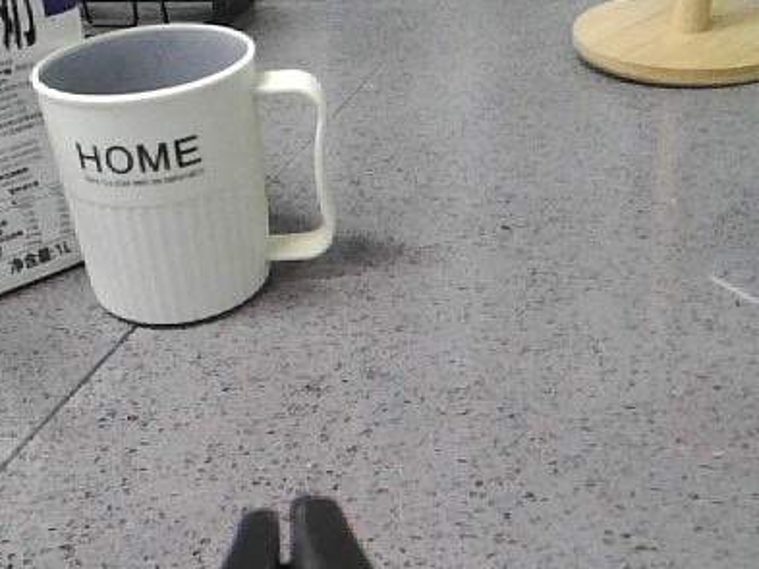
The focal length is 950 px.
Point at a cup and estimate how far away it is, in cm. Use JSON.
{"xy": [167, 172], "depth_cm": 33.7}
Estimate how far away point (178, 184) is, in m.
0.341
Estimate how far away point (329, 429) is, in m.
0.317
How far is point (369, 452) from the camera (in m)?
0.305
